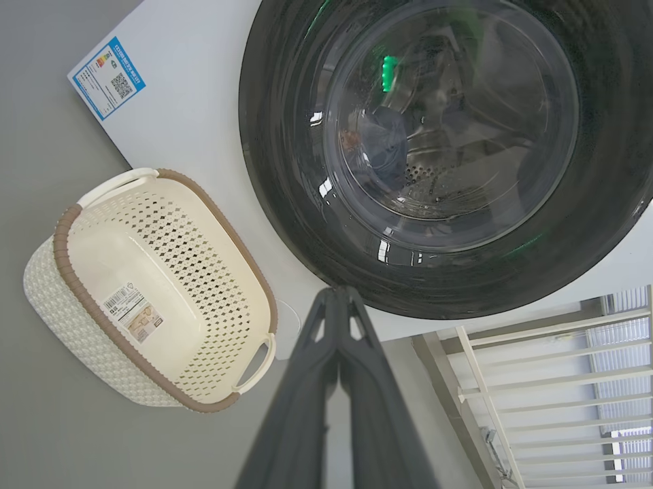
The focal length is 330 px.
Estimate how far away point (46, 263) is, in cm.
30.6
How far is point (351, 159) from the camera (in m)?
0.439
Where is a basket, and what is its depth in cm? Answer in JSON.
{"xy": [146, 289], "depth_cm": 47.7}
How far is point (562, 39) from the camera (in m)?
0.310
